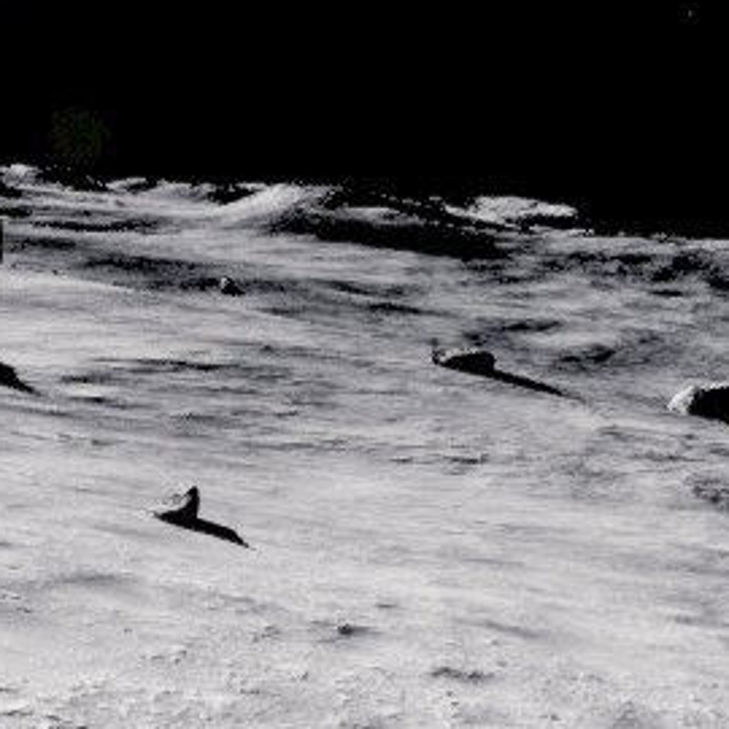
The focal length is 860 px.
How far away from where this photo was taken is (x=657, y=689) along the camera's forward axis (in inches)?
317

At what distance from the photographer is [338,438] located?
24.4 metres

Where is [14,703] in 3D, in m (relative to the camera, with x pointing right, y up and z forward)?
(-1.73, -1.66, 4.14)

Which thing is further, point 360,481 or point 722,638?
point 360,481

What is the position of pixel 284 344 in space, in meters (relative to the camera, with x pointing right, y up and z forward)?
(-4.47, 1.09, 44.83)

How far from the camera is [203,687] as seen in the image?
17.2 feet

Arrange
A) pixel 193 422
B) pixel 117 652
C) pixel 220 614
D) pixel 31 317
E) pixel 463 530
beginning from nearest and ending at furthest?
pixel 117 652 < pixel 220 614 < pixel 463 530 < pixel 193 422 < pixel 31 317

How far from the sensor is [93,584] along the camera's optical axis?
691 centimetres

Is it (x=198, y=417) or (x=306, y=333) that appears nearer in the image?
(x=198, y=417)

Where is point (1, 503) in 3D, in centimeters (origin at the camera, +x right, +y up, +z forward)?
(-409, -157, 923)

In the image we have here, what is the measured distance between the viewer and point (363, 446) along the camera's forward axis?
23.9m

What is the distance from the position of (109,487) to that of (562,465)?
52.9ft

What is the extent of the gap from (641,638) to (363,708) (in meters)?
5.62

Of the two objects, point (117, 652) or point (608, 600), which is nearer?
point (117, 652)

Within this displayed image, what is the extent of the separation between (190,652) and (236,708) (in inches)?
38.9

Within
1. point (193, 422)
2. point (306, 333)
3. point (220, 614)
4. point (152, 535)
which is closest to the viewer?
point (220, 614)

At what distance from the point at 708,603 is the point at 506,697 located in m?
7.99

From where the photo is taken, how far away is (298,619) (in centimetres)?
763

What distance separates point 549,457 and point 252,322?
31.2 m

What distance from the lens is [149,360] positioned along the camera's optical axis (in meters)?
32.9

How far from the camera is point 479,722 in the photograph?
235 inches

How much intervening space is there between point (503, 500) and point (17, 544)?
13743 mm

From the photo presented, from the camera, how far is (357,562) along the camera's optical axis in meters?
11.5
